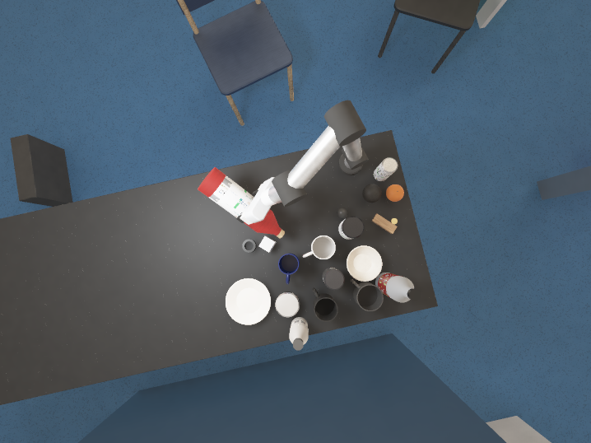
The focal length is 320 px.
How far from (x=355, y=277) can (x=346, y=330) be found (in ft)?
3.51

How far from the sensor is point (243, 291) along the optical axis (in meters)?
1.15

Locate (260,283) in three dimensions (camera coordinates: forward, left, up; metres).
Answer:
(1.136, 0.123, -0.220)

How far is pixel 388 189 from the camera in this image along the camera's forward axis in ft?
3.72

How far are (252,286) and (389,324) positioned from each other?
1.25m

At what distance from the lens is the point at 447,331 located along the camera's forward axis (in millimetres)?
2036

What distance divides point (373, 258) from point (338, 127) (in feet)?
1.98

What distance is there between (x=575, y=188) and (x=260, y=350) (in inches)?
82.41

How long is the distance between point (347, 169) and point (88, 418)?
2.27m

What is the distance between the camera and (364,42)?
2.22 metres

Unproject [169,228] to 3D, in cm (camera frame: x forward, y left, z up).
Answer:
(118.4, 46.4, -2.7)

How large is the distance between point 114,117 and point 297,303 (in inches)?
76.96

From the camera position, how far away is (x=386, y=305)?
1.14m

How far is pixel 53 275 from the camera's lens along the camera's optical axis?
1.18 metres

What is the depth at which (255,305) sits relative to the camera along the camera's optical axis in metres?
1.15

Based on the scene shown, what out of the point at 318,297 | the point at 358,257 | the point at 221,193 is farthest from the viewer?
the point at 358,257

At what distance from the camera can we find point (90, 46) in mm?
2274

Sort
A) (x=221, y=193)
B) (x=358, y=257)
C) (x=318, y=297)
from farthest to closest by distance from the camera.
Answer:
1. (x=358, y=257)
2. (x=318, y=297)
3. (x=221, y=193)

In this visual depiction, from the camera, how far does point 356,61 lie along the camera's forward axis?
221.0 centimetres

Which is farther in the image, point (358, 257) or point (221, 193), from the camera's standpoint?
point (358, 257)

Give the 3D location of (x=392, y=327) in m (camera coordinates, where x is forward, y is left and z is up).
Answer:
(2.047, -0.617, -0.676)

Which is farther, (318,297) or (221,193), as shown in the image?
(318,297)
